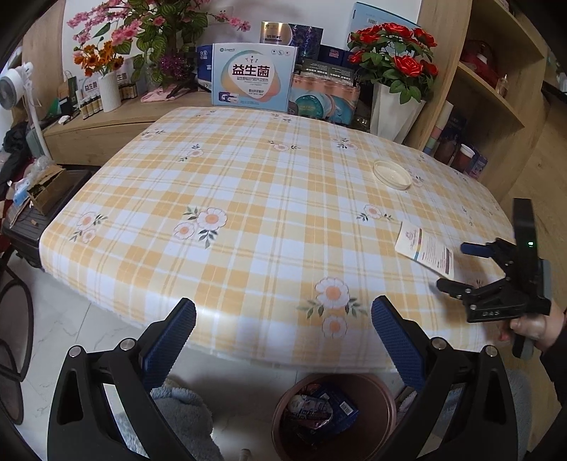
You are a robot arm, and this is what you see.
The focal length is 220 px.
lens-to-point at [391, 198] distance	35 centimetres
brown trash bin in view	Y
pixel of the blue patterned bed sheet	Not in frame
